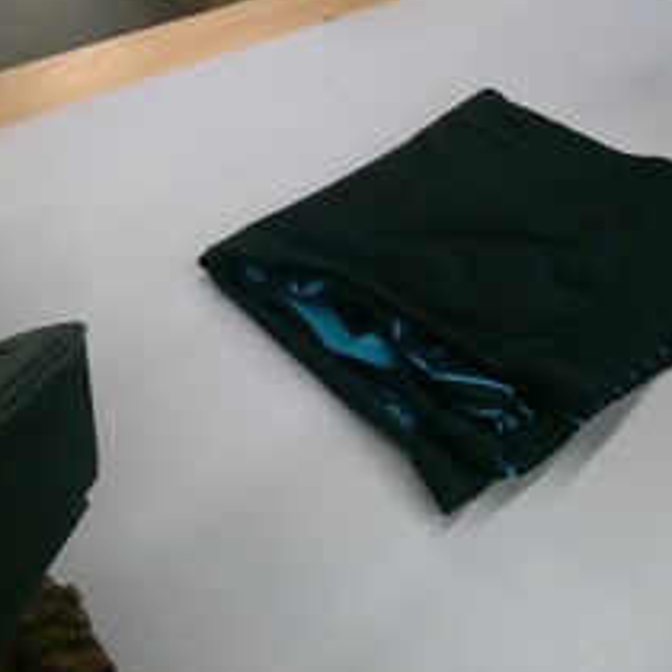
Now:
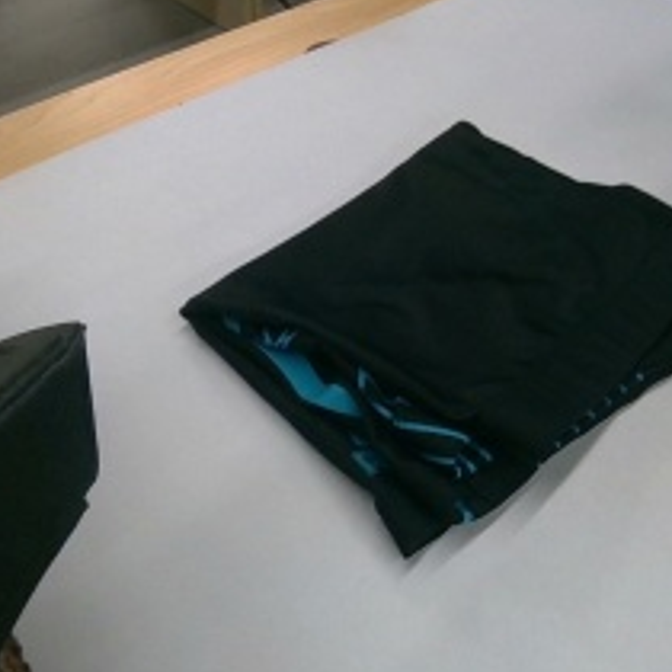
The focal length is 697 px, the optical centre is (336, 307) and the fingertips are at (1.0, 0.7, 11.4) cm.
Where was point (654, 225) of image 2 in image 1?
out of view
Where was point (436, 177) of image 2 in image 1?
[463, 141]
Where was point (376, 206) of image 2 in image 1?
[402, 165]
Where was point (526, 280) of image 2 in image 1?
[560, 241]
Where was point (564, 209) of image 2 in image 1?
[597, 176]
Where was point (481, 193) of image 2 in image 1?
[510, 157]
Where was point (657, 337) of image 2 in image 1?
out of view
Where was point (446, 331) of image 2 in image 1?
[482, 286]
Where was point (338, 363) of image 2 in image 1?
[372, 311]
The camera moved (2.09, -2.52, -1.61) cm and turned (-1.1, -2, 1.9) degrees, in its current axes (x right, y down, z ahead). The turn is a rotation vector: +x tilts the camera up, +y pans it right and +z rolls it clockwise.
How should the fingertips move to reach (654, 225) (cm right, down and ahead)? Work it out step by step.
In image 1: out of view, so can't triangulate
Depth ≈ 32.5 cm
Right of the camera = (x − centre x) × depth / focal length = (654 − 336) × 32.5 / 697 = 14.8 cm
Down from the camera = (y − centre y) × depth / focal length = (225 − 307) × 32.5 / 697 = -3.8 cm
From the fingertips = (right, down, depth) − fingertips = (14.8, -3.8, 32.5) − (1.0, 0.7, 11.4) = (13.8, -4.5, 21.1) cm
Is that point where the fingertips would close? no
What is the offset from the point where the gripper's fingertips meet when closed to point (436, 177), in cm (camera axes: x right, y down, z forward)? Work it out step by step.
In image 1: (463, 141)
Lens distortion: small
Corrected for the turn = (463, 141) rotated by (1.1, 2, -1.9) degrees = (483, 121)
Parallax in y = 121 − 177 = -56 px
Pixels from centre = 121 − 307 = -186 px
Depth = (focal length × move down − pixels from centre × move ahead) / parallax = (697 × (-2.52) − (-186) × (-1.61)) / (-56) = (-1756.44 − 299.46) / (-56) = -2055.9 / (-56) = 36.7 cm
Right of the camera = (x − centre x) × depth / focal length = (436 − 336) × 36.7 / 697 = 5.3 cm
Down from the camera = (y − centre y) × depth / focal length = (177 − 307) × 36.7 / 697 = -6.8 cm
From the fingertips = (right, down, depth) − fingertips = (5.3, -6.8, 36.7) − (1.0, 0.7, 11.4) = (4.3, -7.5, 25.3) cm
Is that point where the fingertips would close? no
